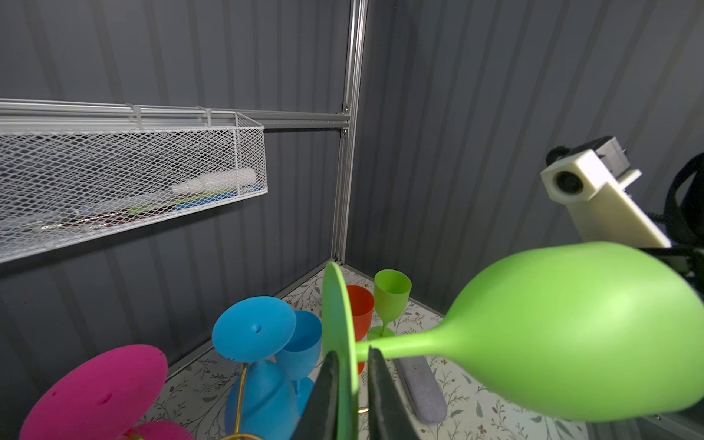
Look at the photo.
Is the point at column 586, row 106 more in the foreground than the point at column 558, row 159?
A) No
B) Yes
=> A)
Is the point at column 92, row 110 more in the foreground than the point at column 376, row 26?
A) Yes
B) No
=> A)
Is the point at column 425, row 406 more in the foreground than the point at column 596, row 197?
A) No
B) Yes
=> A)
Depth to the point at column 299, row 128, please.
A) 1271mm
B) 608mm
=> B)
How far would I have to move to get from the point at column 586, row 106 to the point at column 299, row 128 in a straight line?
A) 279mm
B) 590mm
=> B)
